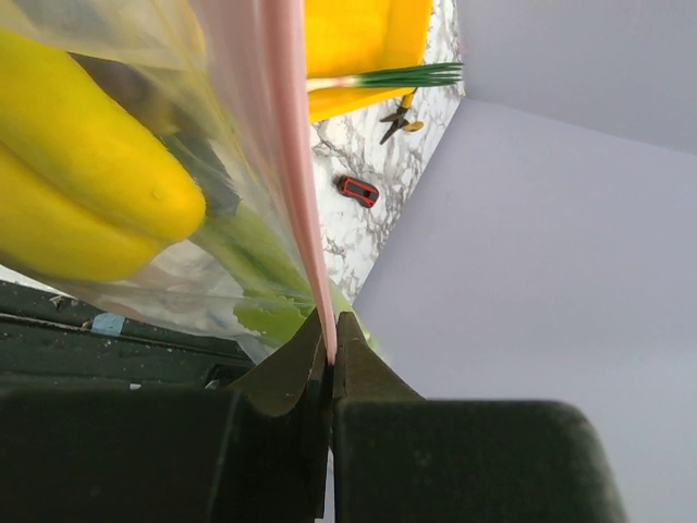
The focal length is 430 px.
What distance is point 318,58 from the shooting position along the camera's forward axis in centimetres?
51.2

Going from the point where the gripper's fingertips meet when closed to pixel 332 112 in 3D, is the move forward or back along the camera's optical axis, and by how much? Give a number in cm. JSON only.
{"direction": "forward", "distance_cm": 33.5}

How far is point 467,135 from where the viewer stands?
3.334ft

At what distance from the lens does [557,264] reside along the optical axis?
2.854 ft

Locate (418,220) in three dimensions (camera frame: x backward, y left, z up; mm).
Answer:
(-989, -156, 107)

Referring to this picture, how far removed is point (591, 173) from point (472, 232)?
0.910ft

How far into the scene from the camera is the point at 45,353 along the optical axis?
373 mm

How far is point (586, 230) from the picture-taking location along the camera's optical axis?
0.872 meters

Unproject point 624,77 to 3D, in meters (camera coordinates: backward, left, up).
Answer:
(-0.763, -0.494, 0.341)

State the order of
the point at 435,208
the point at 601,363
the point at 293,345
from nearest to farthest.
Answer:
the point at 293,345 < the point at 601,363 < the point at 435,208

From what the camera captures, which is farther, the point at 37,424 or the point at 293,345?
the point at 293,345

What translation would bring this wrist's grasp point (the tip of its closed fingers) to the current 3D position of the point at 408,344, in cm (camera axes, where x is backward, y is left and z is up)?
(-76.7, -13.0, -14.9)

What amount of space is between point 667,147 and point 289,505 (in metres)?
1.071

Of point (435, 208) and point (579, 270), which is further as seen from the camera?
point (435, 208)

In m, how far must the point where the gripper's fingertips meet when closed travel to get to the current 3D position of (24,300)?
0.321

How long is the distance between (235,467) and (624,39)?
89.3 centimetres

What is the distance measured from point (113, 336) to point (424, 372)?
0.622m

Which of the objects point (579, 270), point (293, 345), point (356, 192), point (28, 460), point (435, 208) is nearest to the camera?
point (28, 460)

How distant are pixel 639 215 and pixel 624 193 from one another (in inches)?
2.15

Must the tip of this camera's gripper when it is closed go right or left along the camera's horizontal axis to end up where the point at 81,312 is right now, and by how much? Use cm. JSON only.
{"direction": "left", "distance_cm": 24.3}

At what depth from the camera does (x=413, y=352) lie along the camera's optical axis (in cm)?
90.9

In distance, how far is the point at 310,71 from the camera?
1.663 ft

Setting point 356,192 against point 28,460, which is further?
point 356,192

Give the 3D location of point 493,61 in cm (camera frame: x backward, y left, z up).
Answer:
(-88.9, -29.9, 43.1)

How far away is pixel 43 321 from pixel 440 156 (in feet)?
2.865

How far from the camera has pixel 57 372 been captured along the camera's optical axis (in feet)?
1.278

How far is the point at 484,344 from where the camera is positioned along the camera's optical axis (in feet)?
2.852
